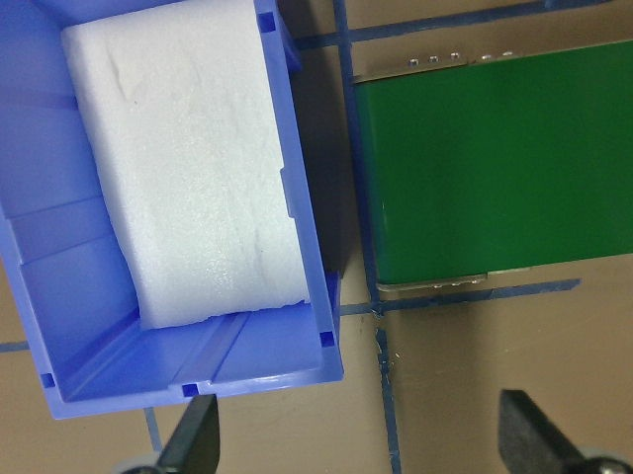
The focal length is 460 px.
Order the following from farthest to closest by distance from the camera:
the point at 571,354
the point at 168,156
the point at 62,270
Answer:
the point at 571,354 → the point at 168,156 → the point at 62,270

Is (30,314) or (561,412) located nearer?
(30,314)

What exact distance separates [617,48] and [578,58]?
0.026 m

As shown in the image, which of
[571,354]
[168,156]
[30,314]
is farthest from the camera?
[571,354]

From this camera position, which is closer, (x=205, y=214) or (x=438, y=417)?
(x=205, y=214)

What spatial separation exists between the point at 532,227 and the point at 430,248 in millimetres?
74

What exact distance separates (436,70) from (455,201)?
3.63 inches

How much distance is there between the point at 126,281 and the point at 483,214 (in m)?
0.300

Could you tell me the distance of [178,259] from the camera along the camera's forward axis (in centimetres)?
39.2

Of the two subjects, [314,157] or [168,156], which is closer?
[168,156]

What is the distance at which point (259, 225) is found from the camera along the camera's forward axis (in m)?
0.384

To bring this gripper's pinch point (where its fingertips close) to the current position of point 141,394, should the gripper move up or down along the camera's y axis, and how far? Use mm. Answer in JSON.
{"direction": "down", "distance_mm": 46}

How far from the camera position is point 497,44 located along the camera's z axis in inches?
14.82

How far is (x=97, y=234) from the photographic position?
0.372 meters

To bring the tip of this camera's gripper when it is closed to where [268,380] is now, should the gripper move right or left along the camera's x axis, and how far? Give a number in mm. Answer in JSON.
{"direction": "left", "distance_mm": 45}

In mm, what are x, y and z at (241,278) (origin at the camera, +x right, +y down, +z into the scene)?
(-66, 35, 394)

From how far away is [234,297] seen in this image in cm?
39.8

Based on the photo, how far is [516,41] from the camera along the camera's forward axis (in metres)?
0.375

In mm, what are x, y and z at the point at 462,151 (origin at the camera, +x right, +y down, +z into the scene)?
(101, -62, 325)

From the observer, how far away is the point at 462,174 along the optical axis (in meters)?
0.328

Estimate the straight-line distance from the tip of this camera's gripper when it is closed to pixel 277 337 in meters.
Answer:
0.195

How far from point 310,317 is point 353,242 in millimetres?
85

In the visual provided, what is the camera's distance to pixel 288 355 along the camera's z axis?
1.047 feet

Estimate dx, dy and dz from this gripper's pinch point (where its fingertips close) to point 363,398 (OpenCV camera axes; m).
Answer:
(0.031, 0.099, 0.288)

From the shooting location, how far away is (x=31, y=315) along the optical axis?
297 mm

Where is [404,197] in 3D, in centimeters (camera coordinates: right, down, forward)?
(6.2, -3.0, 33.3)

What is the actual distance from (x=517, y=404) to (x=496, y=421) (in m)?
0.359
